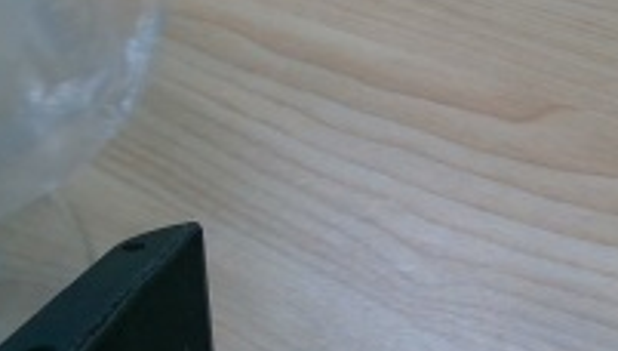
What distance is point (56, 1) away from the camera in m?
0.26

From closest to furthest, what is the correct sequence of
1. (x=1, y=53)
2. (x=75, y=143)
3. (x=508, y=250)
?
(x=508, y=250), (x=75, y=143), (x=1, y=53)

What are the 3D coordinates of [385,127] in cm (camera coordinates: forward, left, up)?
(19.6, -2.3, 1.4)

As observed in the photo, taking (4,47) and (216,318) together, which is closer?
(216,318)

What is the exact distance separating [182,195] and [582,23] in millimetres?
138

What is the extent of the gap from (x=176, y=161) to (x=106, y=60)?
0.06m

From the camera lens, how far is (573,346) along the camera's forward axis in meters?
0.14

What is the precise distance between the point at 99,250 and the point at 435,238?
0.288 feet

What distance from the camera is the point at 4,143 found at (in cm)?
21.5

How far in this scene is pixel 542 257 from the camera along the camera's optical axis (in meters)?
0.16

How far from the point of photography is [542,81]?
0.650 feet

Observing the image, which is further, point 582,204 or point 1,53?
point 1,53

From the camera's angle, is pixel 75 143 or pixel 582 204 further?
pixel 75 143

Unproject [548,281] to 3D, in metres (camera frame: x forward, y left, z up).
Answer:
(0.155, -0.058, -0.026)

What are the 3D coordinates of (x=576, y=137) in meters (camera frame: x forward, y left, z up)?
(0.182, -0.076, 0.011)

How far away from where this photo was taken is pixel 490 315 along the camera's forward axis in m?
0.15

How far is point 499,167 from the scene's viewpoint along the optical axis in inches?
7.06

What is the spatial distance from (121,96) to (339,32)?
73mm

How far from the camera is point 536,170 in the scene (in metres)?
0.18

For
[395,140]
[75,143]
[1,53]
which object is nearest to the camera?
[395,140]

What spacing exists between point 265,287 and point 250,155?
1.78 inches

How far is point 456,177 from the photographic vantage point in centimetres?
18.0

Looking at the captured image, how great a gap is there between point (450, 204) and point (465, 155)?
18 mm
